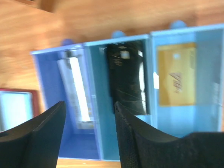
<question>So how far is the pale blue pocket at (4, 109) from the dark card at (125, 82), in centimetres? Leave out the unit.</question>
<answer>25.9</answer>
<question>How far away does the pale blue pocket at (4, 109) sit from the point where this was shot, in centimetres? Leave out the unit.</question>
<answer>31.7</answer>
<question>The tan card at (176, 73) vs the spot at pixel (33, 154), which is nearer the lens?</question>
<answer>spot at pixel (33, 154)</answer>
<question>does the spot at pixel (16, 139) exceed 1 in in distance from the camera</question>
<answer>yep</answer>
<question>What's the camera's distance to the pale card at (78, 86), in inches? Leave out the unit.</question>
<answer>10.9</answer>
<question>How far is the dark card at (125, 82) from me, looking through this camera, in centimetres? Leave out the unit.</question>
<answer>26.0</answer>
